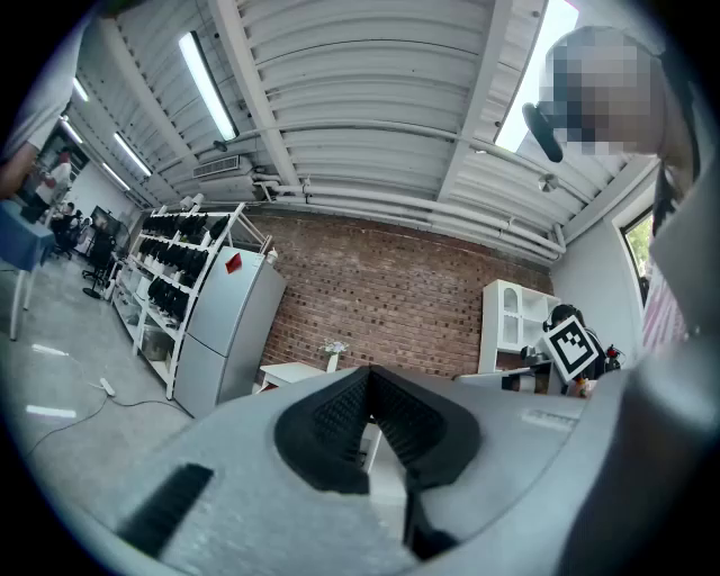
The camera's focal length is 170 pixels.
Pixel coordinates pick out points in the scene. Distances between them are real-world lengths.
The point at (266, 204) to the point at (395, 215), how far? Answer in a sentence.
Answer:
The distance separating the point at (266, 204) and the point at (395, 215) is roughly 2.04m.
The point at (494, 185) and the point at (493, 370): which of them is farther from the lens? Answer in a sentence.
Answer:
Of the point at (494, 185) and the point at (493, 370), the one with the larger depth is the point at (494, 185).
Could you tell me how far apart the point at (264, 173) and the point at (513, 221) really are? Answer in a sentence.
Answer:
A string stretched from the point at (264, 173) to the point at (513, 221) would measure 3.44m.
Checking: how far is the point at (264, 173) from my camera right now? Answer in a sentence.
Answer:
From the viewpoint of this photo, the point at (264, 173) is 2.05m away.
The point at (366, 273) vs the point at (266, 204), which is nearer the lens? Answer in a sentence.
Answer:
Comparing how far the point at (366, 273) and the point at (266, 204) are from the camera, the nearer is the point at (366, 273).
how far between the point at (366, 273) and the point at (494, 185)
Answer in a sentence.
Answer:
In the real scene, the point at (366, 273) and the point at (494, 185) are separated by 1.79m, point to point.
